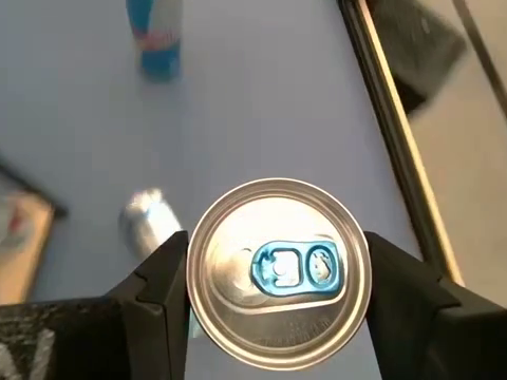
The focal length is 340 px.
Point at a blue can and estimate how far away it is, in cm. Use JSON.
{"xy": [155, 15], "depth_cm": 30.3}
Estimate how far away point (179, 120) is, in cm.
40.4
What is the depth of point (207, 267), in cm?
9.3
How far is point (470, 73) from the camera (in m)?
1.562
